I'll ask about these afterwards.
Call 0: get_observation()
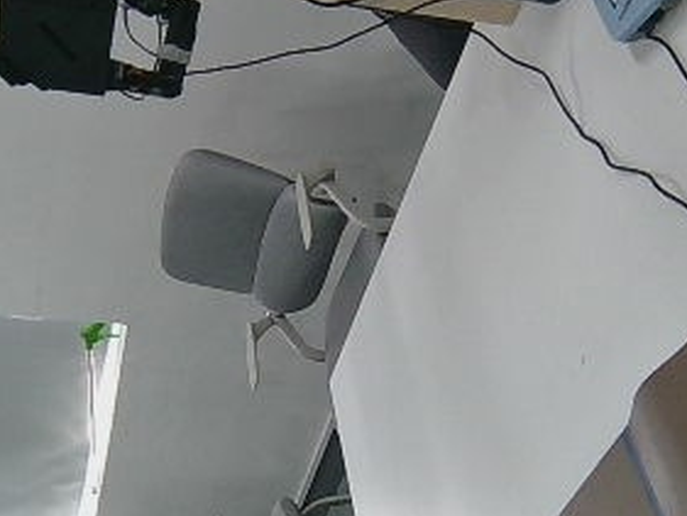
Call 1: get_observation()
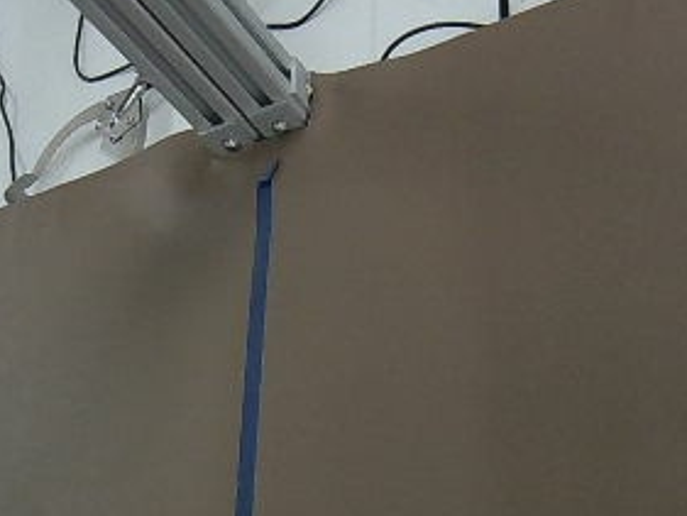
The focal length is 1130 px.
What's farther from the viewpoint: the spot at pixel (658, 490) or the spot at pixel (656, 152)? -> The spot at pixel (656, 152).
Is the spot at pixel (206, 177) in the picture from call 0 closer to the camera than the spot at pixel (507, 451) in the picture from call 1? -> No.
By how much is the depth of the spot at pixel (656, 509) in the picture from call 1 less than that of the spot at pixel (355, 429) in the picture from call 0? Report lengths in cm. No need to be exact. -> 125 cm.
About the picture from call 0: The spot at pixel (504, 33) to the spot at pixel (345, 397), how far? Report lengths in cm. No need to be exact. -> About 66 cm.
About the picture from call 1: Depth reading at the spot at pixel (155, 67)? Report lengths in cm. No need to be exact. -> About 60 cm.
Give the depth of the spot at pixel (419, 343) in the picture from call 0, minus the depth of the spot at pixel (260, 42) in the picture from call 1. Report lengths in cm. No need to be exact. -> 86 cm.
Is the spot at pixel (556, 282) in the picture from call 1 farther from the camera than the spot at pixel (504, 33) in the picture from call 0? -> No.
